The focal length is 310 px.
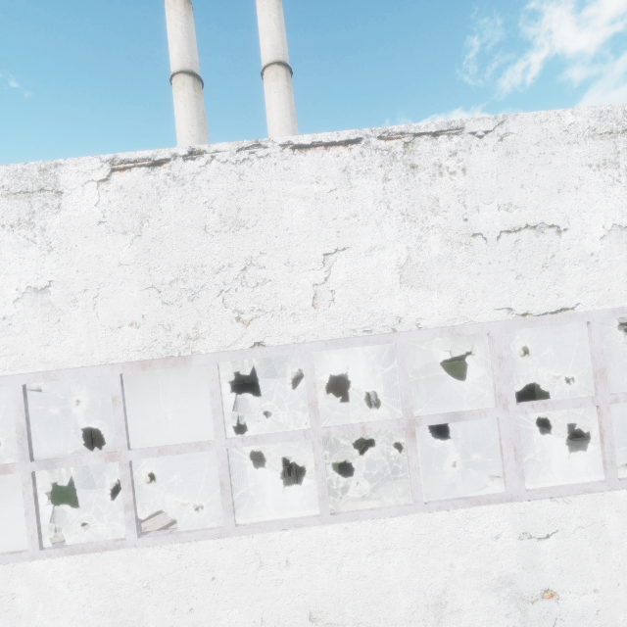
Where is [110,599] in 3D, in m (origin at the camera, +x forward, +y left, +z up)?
(4.18, 2.71, -3.81)

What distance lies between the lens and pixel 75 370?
167 inches

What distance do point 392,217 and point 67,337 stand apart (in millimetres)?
4671

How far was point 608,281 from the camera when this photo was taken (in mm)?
4320

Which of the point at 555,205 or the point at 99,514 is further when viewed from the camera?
the point at 99,514

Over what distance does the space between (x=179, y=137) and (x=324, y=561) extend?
2724 centimetres

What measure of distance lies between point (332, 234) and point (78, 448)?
11810 millimetres

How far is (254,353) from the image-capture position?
14.0ft

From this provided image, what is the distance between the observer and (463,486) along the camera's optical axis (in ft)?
30.0

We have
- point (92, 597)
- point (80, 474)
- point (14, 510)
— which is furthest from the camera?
point (14, 510)

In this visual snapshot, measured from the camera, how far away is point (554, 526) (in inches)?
169

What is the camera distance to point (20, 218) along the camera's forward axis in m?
4.19

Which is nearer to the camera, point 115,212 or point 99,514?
point 115,212

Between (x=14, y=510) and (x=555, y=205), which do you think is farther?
(x=14, y=510)

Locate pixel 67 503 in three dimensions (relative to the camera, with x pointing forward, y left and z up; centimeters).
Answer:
(916, 720, -554)

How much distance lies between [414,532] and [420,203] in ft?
14.7

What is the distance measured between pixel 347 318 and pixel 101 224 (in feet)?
11.6

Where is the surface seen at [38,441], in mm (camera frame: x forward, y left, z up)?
(10141, 8889, -4135)

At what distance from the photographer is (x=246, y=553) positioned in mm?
4219

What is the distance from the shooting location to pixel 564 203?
432 cm

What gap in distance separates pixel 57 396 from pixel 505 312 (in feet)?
72.1

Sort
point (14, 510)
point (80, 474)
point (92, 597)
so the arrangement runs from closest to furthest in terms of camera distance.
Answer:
point (92, 597), point (80, 474), point (14, 510)

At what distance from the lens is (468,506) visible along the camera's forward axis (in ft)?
14.1
